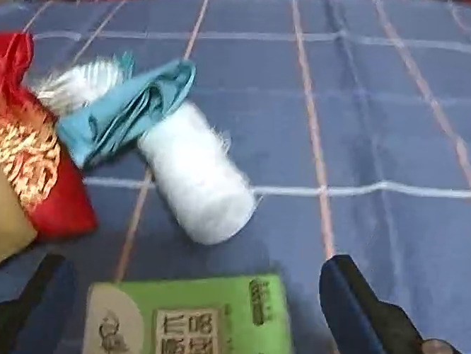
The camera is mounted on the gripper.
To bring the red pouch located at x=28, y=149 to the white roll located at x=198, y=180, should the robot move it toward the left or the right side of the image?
Right

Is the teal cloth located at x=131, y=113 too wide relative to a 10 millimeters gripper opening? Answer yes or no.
Yes

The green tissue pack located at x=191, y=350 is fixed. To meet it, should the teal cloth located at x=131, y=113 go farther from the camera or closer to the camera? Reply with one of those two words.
Closer

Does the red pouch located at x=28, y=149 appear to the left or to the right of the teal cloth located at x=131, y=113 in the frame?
Left

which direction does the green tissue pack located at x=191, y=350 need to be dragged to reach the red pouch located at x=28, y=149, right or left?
Left

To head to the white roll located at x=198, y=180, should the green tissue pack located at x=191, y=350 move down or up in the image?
Up

